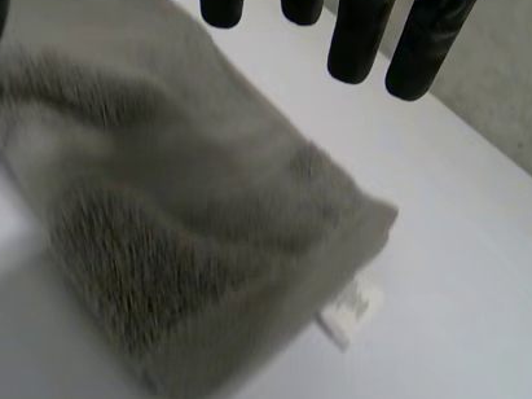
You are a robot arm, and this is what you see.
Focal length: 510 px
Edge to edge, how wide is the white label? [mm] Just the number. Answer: 21
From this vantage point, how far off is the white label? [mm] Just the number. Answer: 324
